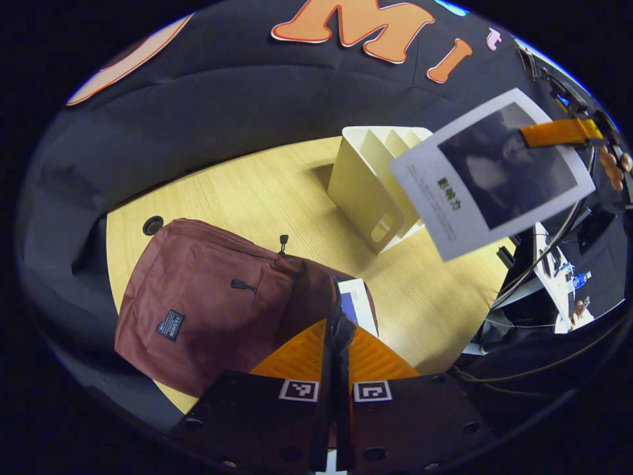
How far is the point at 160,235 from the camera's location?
258mm

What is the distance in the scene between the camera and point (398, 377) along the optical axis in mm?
69

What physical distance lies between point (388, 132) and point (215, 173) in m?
0.461

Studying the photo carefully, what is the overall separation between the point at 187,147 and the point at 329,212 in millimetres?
375

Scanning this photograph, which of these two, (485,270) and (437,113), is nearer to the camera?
(485,270)

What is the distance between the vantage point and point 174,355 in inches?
7.66

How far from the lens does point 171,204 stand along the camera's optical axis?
0.415 m

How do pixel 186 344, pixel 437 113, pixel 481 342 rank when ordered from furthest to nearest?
pixel 481 342
pixel 437 113
pixel 186 344

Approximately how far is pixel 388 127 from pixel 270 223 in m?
0.389

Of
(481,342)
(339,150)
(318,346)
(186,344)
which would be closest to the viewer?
(318,346)

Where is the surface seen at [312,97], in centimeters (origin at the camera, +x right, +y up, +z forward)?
(-1.7, 37.4, 39.4)

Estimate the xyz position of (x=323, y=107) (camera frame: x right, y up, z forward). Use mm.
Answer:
(12, 384, 452)

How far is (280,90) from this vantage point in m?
0.334

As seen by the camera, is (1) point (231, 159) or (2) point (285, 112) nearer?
(2) point (285, 112)

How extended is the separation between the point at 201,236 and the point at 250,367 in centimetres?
22.3

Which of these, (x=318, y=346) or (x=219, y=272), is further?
(x=219, y=272)

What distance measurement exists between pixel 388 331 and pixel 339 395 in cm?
34.8

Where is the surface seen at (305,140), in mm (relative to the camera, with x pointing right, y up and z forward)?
(-38, 349, 603)

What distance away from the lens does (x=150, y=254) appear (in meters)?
0.246

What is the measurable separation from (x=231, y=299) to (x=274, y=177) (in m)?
0.374

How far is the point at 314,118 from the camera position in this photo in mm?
492

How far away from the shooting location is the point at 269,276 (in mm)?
293

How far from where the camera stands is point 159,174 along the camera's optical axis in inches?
14.91
